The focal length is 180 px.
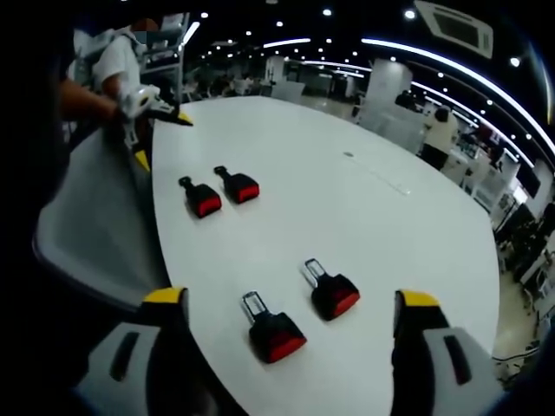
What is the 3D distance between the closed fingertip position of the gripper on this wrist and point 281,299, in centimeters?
10.4

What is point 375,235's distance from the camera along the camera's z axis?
32.2 centimetres

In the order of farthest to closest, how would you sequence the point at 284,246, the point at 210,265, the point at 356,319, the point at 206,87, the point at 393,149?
the point at 206,87 → the point at 393,149 → the point at 284,246 → the point at 210,265 → the point at 356,319

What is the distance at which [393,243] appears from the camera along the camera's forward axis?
0.312m

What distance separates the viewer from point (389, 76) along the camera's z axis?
11.238 ft

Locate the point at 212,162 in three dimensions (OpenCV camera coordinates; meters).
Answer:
(-0.190, -0.136, 0.454)

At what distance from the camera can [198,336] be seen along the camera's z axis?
162 mm

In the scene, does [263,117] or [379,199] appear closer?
[379,199]

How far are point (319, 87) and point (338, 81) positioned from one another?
68.2 centimetres

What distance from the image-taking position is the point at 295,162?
498 millimetres

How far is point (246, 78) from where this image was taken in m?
4.234

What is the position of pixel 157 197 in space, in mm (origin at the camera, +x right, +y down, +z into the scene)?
(-269, -34, 327)

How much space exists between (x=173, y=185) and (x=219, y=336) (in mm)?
335

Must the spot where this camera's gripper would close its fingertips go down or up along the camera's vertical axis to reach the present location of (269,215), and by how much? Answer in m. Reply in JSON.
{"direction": "up", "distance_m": 0.058}

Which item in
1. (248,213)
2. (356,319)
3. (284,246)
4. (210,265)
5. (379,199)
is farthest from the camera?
(379,199)

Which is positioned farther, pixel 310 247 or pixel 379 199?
pixel 379 199

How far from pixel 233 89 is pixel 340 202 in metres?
5.354

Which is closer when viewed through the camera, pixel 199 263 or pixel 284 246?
pixel 199 263

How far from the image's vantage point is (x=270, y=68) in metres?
4.367

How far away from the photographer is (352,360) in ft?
0.520

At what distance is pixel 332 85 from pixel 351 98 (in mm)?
805

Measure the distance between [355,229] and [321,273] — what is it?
0.132 meters

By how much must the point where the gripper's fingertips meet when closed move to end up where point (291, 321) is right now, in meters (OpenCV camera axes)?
(0.005, 0.056, 0.051)

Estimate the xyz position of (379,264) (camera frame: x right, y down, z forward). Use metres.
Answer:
(0.162, 0.087, 0.272)

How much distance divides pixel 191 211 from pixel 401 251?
40.7 centimetres

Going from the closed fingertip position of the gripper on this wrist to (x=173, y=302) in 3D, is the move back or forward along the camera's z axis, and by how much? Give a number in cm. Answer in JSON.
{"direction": "back", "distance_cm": 4.5}

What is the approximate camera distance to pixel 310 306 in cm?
21.4
